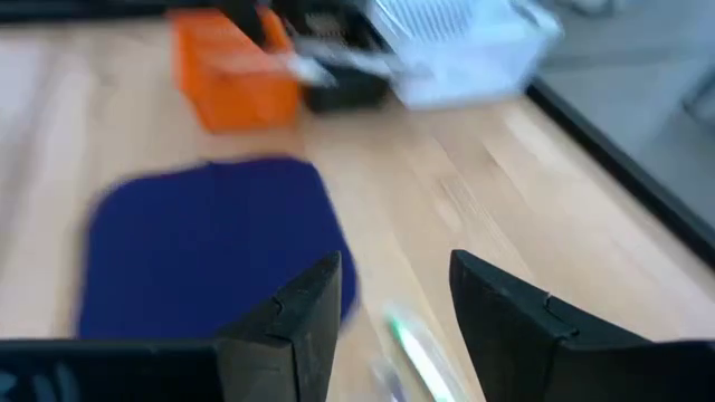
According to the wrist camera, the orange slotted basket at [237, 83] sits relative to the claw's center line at 43 mm up.
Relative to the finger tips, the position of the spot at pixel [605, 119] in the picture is higher.
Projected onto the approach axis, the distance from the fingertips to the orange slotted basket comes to 243 mm.
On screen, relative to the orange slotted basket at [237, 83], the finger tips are lower.
